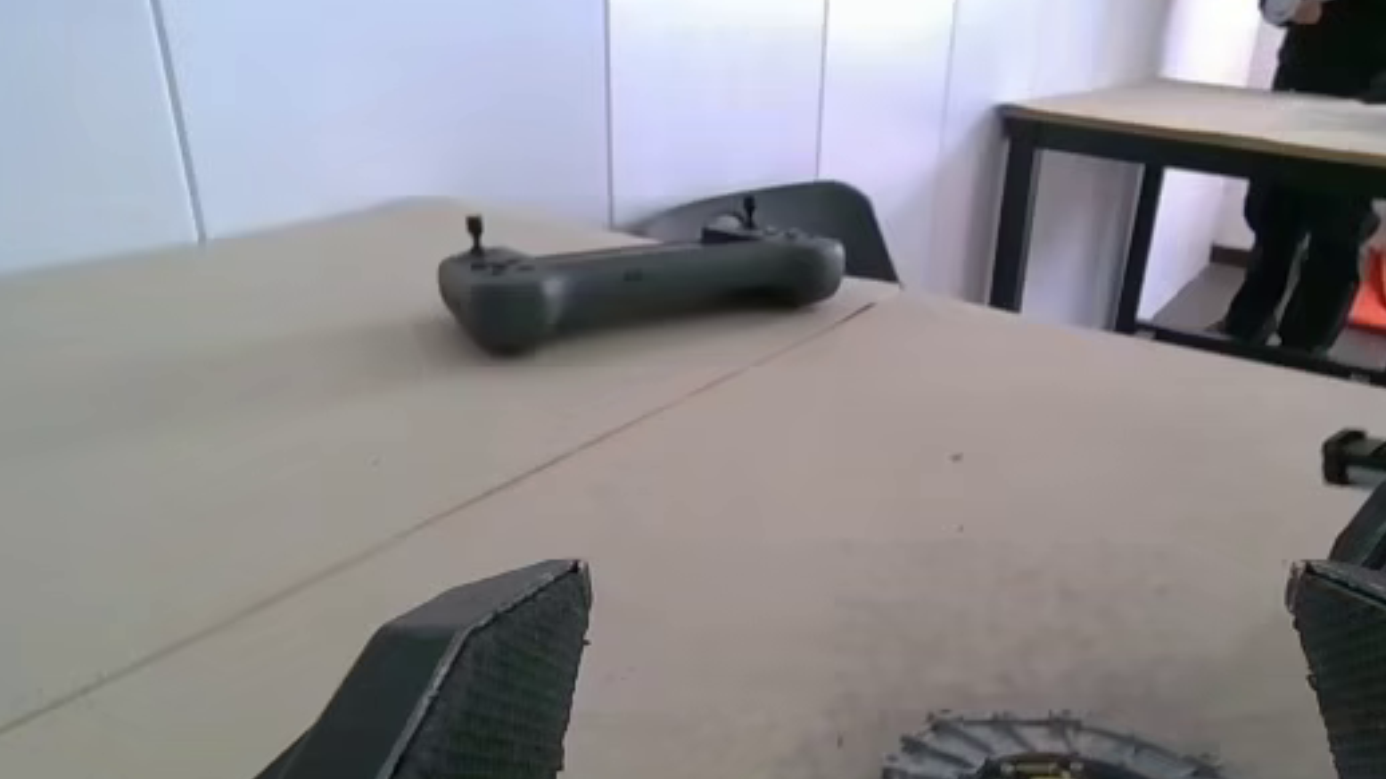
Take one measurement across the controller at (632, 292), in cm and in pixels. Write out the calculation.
Actual size ≈ 19.5 cm
Edge pixels: (439, 283), (813, 302)
Size in the image = √((813 - 439)² + (302 - 283)²) = 374 px
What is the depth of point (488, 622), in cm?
7.9
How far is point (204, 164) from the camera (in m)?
0.613
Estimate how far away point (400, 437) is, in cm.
38.7
